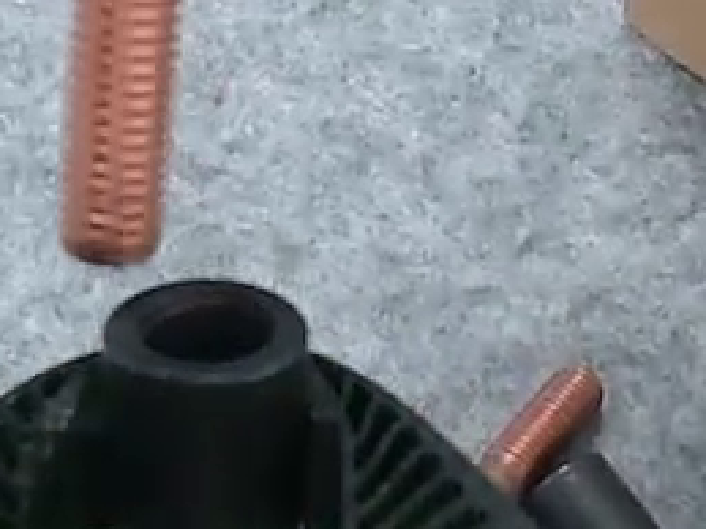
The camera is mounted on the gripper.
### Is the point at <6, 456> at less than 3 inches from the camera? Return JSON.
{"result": false}

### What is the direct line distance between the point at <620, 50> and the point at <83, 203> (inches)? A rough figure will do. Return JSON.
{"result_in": 7}

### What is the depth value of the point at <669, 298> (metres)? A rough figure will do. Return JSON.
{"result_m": 0.23}

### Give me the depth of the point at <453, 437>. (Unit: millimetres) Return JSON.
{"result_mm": 216}

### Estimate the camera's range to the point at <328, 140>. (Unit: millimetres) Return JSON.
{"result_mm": 248}

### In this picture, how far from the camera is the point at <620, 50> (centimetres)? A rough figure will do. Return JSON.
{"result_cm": 25}

